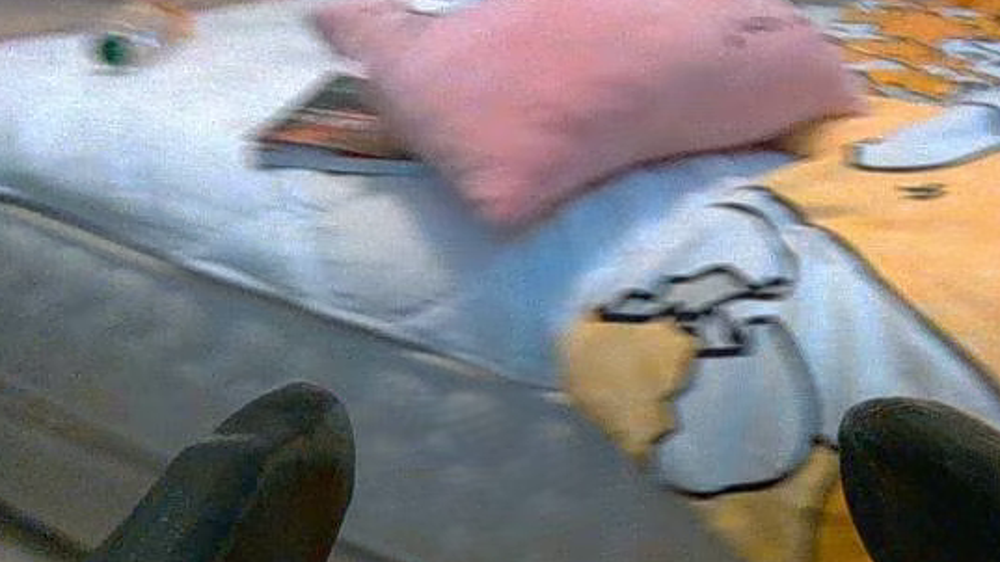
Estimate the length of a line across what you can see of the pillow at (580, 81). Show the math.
Real size ~ 35.3 cm
Opposite edges: (382, 122), (820, 32)
Size in the image = sqrt((820 - 382)**2 + (122 - 32)**2) = 447 px
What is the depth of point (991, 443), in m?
0.080
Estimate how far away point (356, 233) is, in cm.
56.0
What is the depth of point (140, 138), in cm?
66.5
